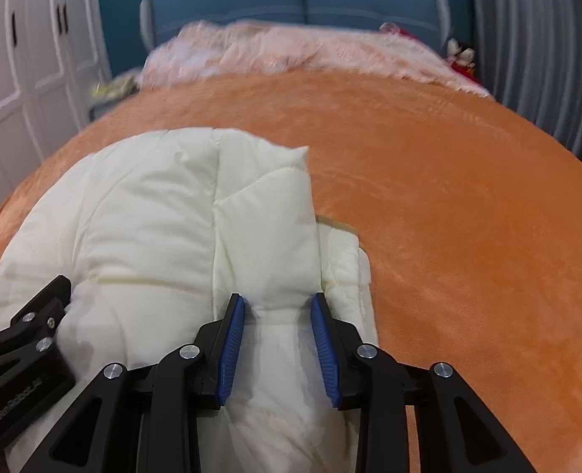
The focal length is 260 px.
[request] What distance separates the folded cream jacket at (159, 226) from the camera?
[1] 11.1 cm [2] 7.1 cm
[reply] 1
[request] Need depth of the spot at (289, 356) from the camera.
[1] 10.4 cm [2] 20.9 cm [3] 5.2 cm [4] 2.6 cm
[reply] 1
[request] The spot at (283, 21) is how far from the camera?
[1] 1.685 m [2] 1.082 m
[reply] 2
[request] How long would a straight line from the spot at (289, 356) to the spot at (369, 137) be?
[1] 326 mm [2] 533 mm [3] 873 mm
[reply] 1
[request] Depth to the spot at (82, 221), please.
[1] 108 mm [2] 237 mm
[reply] 1
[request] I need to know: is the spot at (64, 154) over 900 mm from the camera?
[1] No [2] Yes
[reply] 1
